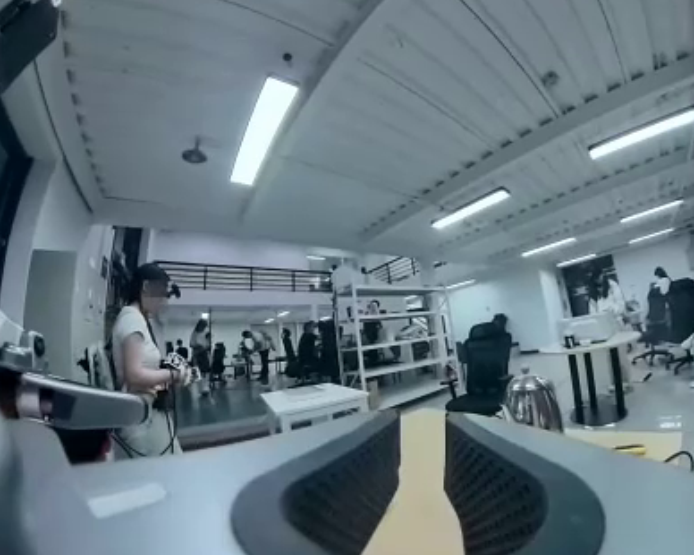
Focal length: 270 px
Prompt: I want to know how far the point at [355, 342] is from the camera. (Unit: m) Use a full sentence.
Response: The image puts the point at [355, 342] at a depth of 3.83 m.

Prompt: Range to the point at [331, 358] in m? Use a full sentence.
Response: The point at [331, 358] lies at roughly 4.10 m from the camera.

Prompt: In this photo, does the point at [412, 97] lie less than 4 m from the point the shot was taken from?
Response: Yes

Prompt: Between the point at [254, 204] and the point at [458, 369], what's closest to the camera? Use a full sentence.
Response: Of the point at [254, 204] and the point at [458, 369], the shallower in depth is the point at [254, 204].

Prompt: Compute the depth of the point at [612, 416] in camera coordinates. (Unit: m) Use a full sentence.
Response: From where the picture was taken, the point at [612, 416] is about 1.46 m away.

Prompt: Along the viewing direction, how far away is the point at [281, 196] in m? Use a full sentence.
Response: In camera coordinates, the point at [281, 196] has a depth of 3.27 m.

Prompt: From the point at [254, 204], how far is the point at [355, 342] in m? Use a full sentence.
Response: The estimated distance from the point at [355, 342] to the point at [254, 204] is 2.21 m.

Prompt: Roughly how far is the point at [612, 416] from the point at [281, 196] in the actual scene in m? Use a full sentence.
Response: distance from the point at [612, 416] to the point at [281, 196] is roughly 4.19 m

